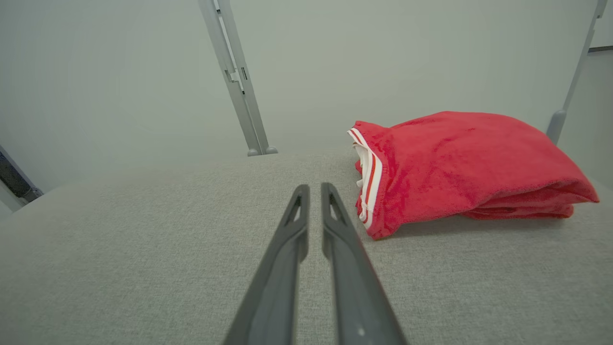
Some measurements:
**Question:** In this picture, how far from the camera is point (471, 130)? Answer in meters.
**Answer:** 0.260m

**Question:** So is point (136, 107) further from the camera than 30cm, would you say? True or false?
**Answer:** True

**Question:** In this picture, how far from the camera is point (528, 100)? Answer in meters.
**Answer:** 0.692m

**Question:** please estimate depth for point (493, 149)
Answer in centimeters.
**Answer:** 23.0cm

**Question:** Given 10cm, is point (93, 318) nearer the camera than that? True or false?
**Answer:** False

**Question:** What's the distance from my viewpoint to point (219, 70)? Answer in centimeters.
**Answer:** 70.7cm

